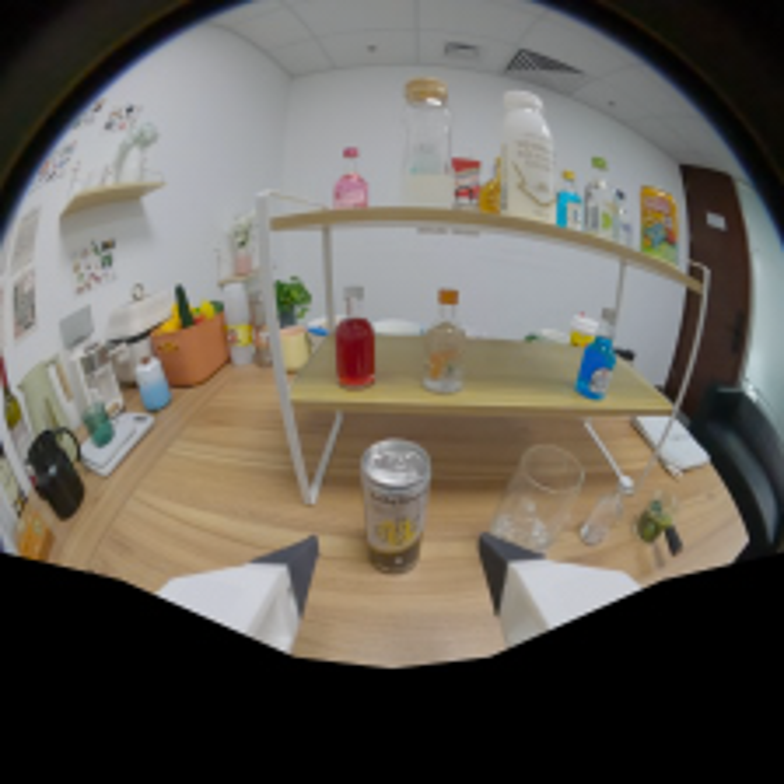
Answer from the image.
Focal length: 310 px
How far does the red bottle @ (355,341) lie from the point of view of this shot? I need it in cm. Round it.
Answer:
Maybe 28 centimetres.
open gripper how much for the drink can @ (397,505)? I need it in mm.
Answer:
I'd estimate 46 millimetres.
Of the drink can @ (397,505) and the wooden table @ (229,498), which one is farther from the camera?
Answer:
That would be the wooden table.
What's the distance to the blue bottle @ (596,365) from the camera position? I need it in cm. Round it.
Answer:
The camera is 27 centimetres from the blue bottle @ (596,365).
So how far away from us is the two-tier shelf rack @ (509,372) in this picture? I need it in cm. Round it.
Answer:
The camera is 34 centimetres from the two-tier shelf rack @ (509,372).
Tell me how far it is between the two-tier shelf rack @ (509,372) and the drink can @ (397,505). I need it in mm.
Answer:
Somewhere around 212 millimetres.
